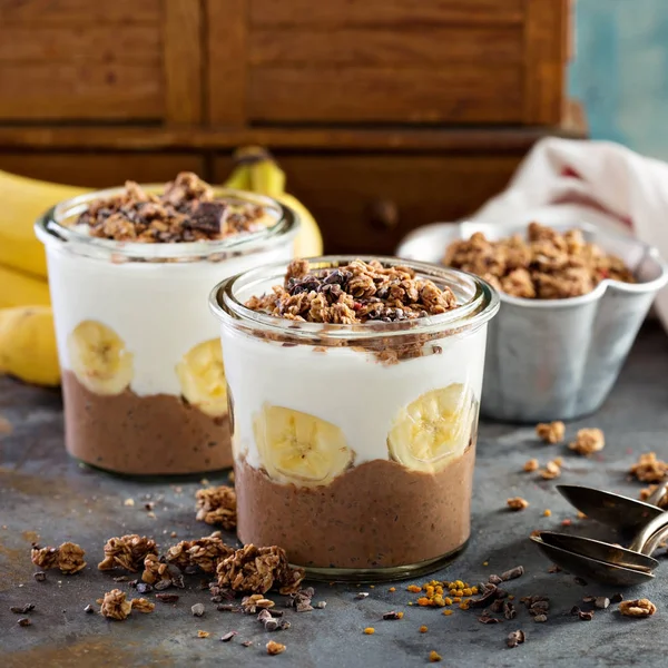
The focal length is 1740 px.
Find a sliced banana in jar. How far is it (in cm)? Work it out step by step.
Position in the image: (300, 447)
Edges: (253, 425), (346, 468)
Size in pixels = √((346 − 253)² + (468 − 425)²) = 102 px
Actual size ≈ 3.1 cm
Distance = focal length × actual size / size in pixels = 1740 × 3.1 / 102 = 52.9 cm
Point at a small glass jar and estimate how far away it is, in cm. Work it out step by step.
Position in the image: (355, 428)
Edges: (335, 258), (373, 579)
Size in pixels = √((373 − 335)² + (579 − 258)²) = 323 px
Actual size ≈ 9.9 cm
Distance = focal length × actual size / size in pixels = 1740 × 9.9 / 323 = 53.3 cm
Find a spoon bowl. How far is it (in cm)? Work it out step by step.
Position in the image: (592, 566)
Edges: (531, 539), (652, 579)
Size in pixels = √((652 − 531)² + (579 − 539)²) = 127 px
Actual size ≈ 3.9 cm
Distance = focal length × actual size / size in pixels = 1740 × 3.9 / 127 = 53.4 cm
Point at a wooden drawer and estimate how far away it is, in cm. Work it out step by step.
Position in the image: (387, 193)
Edges: (216, 179), (506, 184)
Size in pixels = √((506 − 216)² + (184 − 179)²) = 290 px
Actual size ≈ 14.1 cm
Distance = focal length × actual size / size in pixels = 1740 × 14.1 / 290 = 84.6 cm
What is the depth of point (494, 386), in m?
0.68
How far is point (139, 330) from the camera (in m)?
0.60
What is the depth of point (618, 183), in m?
0.78
